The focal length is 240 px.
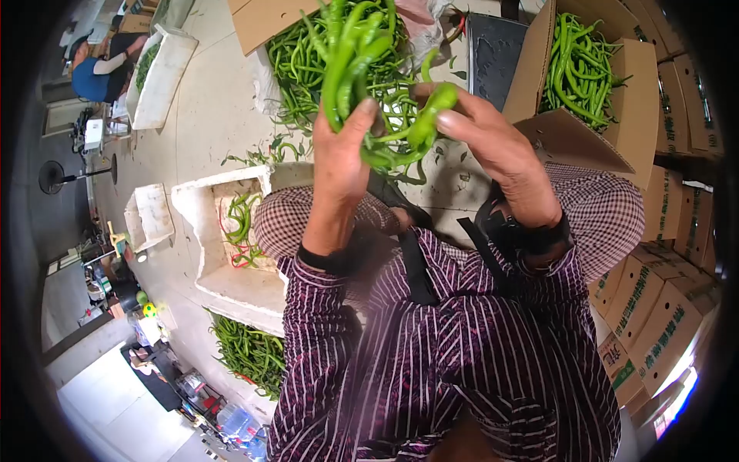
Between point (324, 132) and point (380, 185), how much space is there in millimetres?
404

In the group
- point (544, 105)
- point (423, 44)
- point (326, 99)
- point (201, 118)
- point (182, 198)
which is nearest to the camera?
point (326, 99)

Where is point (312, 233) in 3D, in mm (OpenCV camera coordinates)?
(-67, 18, 267)

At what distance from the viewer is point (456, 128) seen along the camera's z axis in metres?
0.170

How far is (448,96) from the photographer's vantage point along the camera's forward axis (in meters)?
0.175

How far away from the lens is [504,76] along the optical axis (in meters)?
0.456

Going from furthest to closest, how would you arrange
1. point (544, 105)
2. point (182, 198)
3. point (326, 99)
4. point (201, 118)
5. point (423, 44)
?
point (201, 118) > point (182, 198) > point (423, 44) > point (544, 105) > point (326, 99)

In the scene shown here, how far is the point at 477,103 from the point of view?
0.197 meters

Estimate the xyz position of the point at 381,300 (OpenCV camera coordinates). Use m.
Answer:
(0.018, 0.141, 0.387)

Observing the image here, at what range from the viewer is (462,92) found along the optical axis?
7.97 inches

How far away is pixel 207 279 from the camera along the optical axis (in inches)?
31.74

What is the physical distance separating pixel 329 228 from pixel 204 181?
59.8cm

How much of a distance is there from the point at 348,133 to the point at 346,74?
0.194 feet

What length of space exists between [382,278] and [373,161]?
0.735 feet

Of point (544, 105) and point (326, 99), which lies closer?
point (326, 99)

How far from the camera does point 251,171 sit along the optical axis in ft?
1.737

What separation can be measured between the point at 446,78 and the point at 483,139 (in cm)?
55.1

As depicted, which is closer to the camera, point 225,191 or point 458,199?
point 458,199

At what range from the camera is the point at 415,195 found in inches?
27.45

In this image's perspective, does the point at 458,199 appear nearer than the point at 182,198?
Yes

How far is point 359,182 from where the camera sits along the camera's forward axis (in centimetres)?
25.8

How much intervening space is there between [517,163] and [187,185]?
0.924 m

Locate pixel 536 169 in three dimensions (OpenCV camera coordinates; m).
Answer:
(0.162, -0.047, 0.186)
